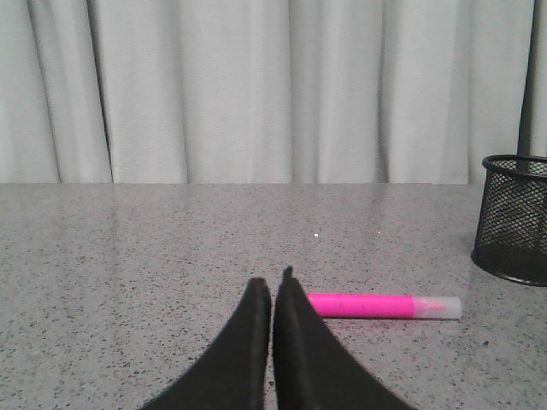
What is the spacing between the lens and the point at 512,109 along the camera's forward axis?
0.683m

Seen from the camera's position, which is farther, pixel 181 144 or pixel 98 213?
pixel 181 144

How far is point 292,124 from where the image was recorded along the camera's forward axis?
2.083 feet

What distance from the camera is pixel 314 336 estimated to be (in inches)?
3.24

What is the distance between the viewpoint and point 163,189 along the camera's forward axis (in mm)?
592

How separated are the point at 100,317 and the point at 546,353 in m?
0.303

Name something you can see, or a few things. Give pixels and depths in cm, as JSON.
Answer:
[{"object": "bin", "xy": [514, 217], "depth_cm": 35.9}, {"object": "pen", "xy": [379, 306], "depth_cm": 30.4}]

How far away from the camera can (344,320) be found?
12.02 inches

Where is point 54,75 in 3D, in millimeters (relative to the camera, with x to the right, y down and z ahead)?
(-290, -149, 562)

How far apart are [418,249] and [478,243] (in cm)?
5.5

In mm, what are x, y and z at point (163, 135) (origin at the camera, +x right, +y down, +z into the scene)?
(-156, -75, 598)

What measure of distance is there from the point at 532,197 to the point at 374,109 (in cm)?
32.7

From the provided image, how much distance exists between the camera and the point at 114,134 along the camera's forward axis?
23.14 inches

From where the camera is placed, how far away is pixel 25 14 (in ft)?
1.762

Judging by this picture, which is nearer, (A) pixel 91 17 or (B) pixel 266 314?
(B) pixel 266 314

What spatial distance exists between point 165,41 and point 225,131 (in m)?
0.147

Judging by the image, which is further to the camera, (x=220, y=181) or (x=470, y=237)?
(x=220, y=181)

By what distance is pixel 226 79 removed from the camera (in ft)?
1.987
